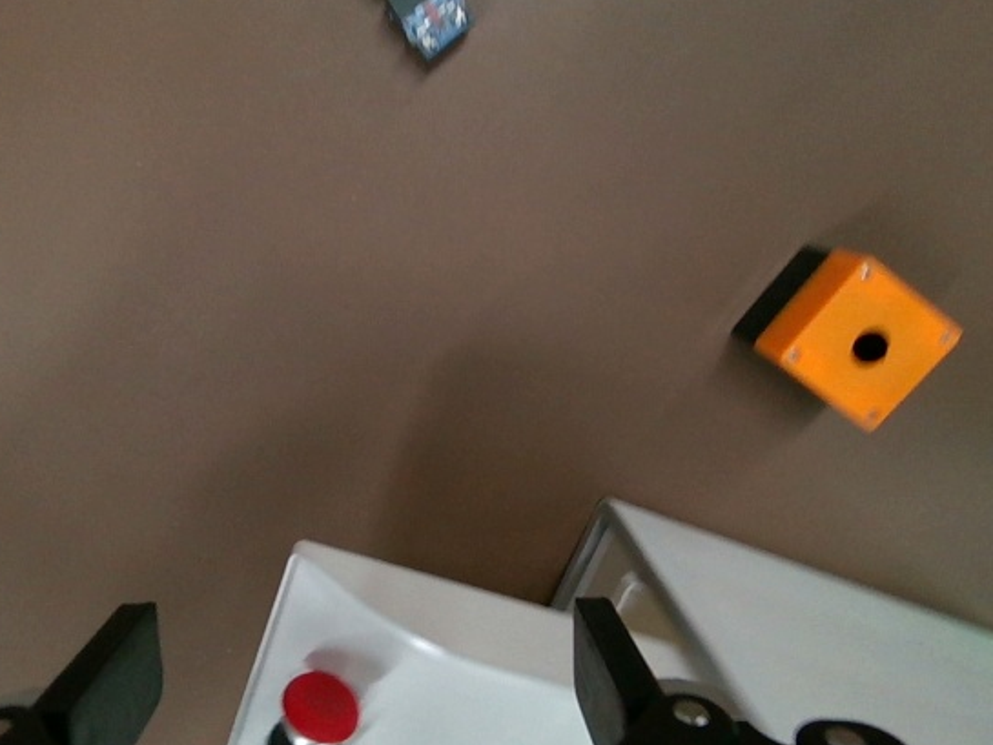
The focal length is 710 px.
If the red button near (x=319, y=704) rested centered on top of the orange box near (x=853, y=334), would it hide the orange box near (x=853, y=334) from a camera looking straight down?
[1] no
[2] yes
-> 1
If a list named the red button near (x=319, y=704) as the bulky one and the orange box near (x=853, y=334) as the compact one, would the list contain an error?
[1] yes
[2] no
-> 1
Facing the lens head-on, would the red button near (x=319, y=704) be off to your right or left?
[1] right
[2] left
-> 1
